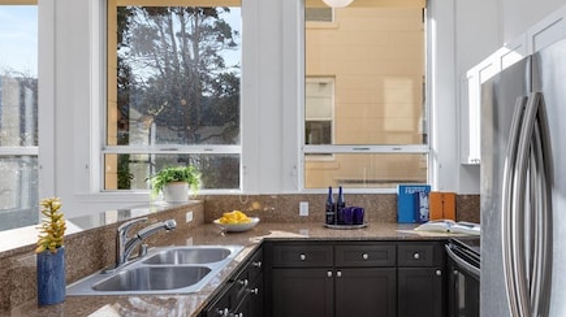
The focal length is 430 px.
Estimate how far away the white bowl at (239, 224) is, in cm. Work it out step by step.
Opposite edges: (214, 222), (259, 221)
Physical size ≈ 31.4 cm
Size in pixels = √((259 - 214)² + (222 - 221)²) = 45 px
Depth = focal length × physical size / size in pixels = 430 × 31.4 / 45 = 300.0 cm
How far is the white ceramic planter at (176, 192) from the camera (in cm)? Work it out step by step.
Opposite edges: (162, 191), (190, 191)
Physical size ≈ 20.6 cm
Size in pixels = 190 - 162 = 28 px
Depth = focal length × physical size / size in pixels = 430 × 20.6 / 28 = 316.4 cm
